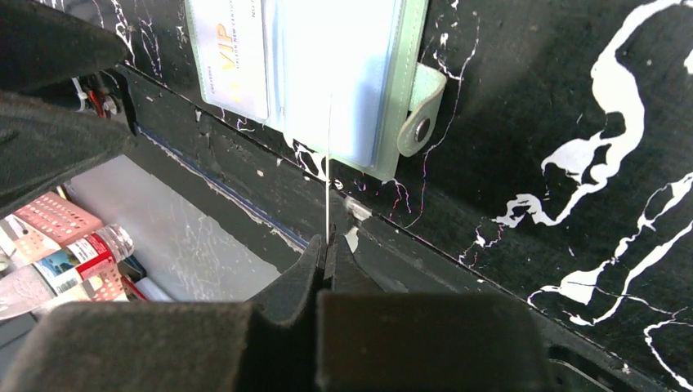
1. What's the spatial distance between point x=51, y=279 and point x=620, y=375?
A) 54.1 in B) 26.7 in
B) 26.7 in
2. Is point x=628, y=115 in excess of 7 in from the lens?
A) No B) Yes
A) No
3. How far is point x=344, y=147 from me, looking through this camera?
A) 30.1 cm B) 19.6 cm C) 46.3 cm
B) 19.6 cm
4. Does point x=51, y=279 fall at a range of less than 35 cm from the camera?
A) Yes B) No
B) No
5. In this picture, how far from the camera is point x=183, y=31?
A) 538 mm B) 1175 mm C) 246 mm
C) 246 mm
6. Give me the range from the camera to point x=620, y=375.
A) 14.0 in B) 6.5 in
B) 6.5 in
